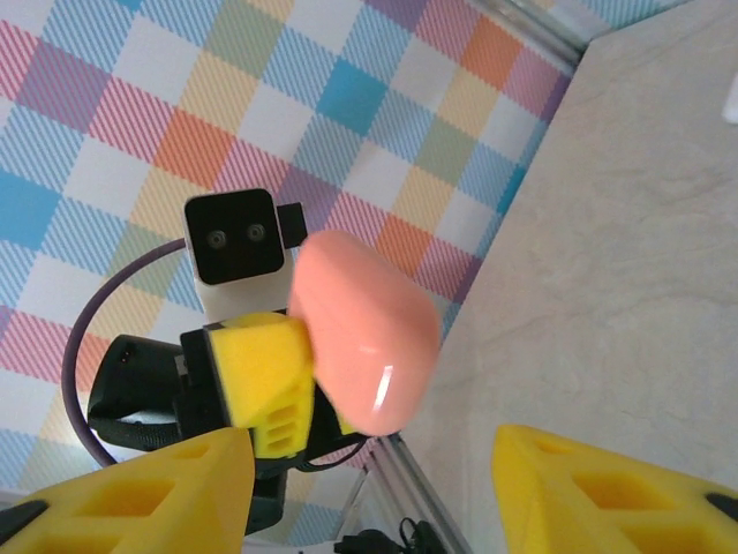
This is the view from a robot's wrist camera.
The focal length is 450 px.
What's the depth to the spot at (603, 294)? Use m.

0.491 metres

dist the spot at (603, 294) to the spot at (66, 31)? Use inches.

28.8 inches

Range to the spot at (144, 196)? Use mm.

637 millimetres

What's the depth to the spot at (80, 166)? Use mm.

610 millimetres

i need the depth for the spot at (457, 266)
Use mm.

788 millimetres

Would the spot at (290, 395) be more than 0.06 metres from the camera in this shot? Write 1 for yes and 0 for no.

1

